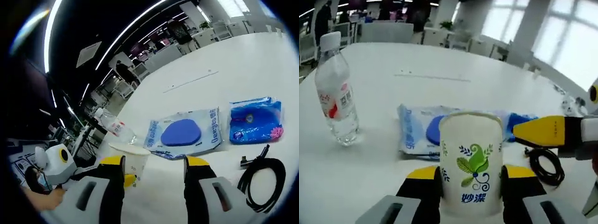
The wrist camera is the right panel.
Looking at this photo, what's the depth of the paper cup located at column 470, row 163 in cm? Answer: That's 8 centimetres.
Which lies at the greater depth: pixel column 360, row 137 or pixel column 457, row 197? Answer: pixel column 360, row 137
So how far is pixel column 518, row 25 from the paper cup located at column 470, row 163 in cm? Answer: That's roughly 349 centimetres.
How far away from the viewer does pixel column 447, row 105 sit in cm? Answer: About 34 centimetres.
